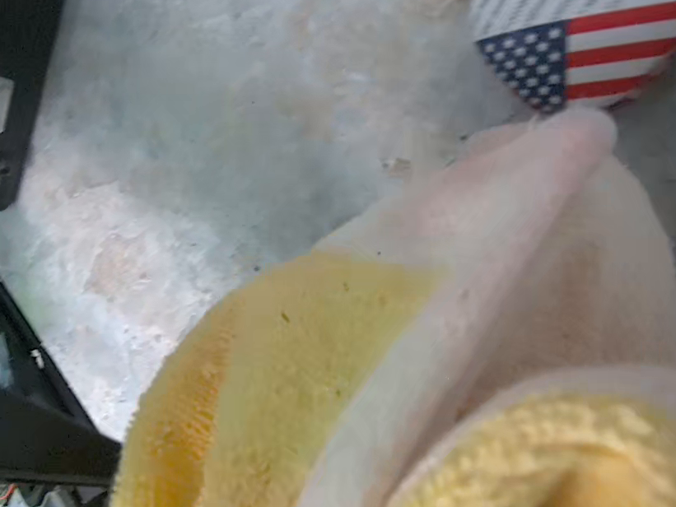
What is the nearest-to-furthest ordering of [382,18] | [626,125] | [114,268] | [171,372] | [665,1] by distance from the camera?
[171,372]
[665,1]
[626,125]
[382,18]
[114,268]

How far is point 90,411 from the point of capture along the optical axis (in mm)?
329

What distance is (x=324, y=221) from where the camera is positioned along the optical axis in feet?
0.819

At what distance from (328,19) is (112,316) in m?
0.197

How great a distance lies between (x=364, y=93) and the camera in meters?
0.246

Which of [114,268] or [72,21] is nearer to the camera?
[114,268]

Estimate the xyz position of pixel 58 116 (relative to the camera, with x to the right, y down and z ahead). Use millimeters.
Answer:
(-190, -85, 372)

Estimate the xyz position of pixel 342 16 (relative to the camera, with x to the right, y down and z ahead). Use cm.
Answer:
(0.0, -9.3, 25.6)

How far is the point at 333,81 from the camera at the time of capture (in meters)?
0.255

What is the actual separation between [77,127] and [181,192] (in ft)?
0.367

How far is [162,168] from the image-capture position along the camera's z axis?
1.016 ft

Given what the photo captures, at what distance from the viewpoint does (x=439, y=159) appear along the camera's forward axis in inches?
8.84

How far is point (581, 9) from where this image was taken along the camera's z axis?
17.4 centimetres

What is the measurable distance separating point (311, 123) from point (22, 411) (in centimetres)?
17.3

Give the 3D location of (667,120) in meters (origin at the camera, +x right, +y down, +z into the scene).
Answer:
(0.098, -0.036, 0.185)

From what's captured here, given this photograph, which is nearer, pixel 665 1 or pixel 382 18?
pixel 665 1

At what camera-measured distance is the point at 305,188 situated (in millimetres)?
257

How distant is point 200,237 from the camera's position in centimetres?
28.9

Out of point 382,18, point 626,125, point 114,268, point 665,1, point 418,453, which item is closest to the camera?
point 418,453

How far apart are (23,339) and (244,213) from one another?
0.219 m

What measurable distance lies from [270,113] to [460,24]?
92 mm

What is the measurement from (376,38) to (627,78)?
10.3 centimetres
